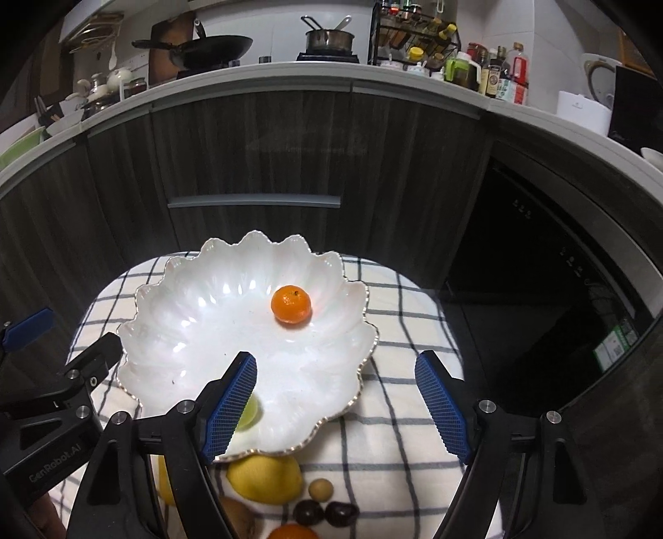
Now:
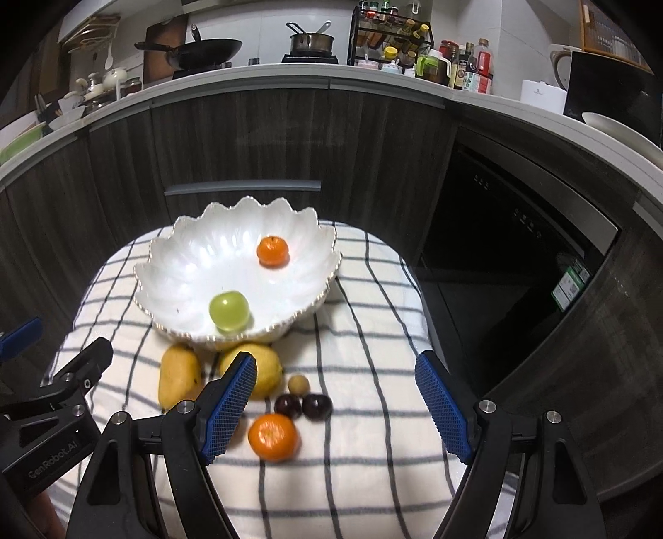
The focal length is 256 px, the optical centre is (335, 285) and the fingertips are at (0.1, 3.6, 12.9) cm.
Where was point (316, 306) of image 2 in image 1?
[349, 407]
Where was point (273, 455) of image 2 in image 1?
out of view
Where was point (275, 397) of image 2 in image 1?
[294, 503]
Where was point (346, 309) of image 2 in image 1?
[377, 389]
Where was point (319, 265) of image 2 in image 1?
[346, 332]
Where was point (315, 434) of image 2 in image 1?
[339, 537]
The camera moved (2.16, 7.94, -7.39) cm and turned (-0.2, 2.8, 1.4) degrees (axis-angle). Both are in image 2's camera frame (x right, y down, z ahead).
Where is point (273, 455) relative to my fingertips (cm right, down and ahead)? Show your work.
Same point in image 1: out of view, so can't triangulate
Depth by eye ≈ 17.9 cm
Right of the camera ≈ -5.2 cm
Down from the camera ≈ 14.4 cm
From the fingertips = (right, down, depth) − fingertips = (-5.2, 14.4, 17.9) − (0.1, 3.6, 12.9) = (-5.3, 10.8, 5.0) cm
Between the fingers? no
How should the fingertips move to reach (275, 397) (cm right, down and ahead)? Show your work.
Same point in image 1: (294, 503)
Lens distortion: too large to triangulate
Depth by eye ≈ 24.4 cm
Right of the camera ≈ -6.2 cm
Down from the camera ≈ 11.7 cm
From the fingertips = (right, down, depth) − fingertips = (-6.2, 11.7, 24.4) − (0.1, 3.6, 12.9) = (-6.3, 8.1, 11.5) cm
Between the fingers? no
